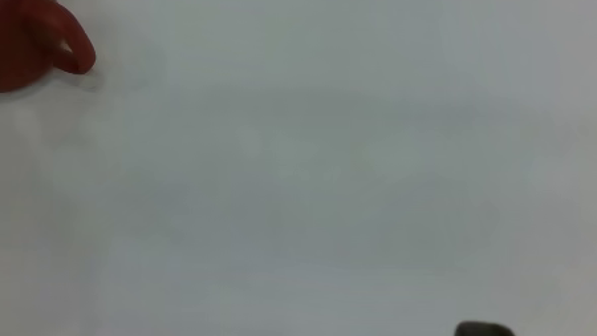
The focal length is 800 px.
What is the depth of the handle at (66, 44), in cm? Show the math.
Physical span: about 6.0 cm
Edge pixels: (39, 0), (84, 72)
Apparent span = sqrt((84 - 39)^2 + (72 - 0)^2) = 85 px
Distance = focal length * physical span / apparent span = 800 * 6.0 / 85 = 56.5 cm
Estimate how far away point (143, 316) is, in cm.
49.7
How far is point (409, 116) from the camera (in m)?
0.57
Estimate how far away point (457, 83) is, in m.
0.58
